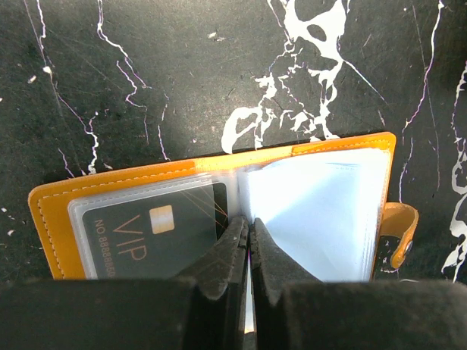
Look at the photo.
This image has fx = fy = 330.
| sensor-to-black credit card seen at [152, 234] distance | 13.0 cm. |
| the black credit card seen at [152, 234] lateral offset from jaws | Left 3.7 cm. |
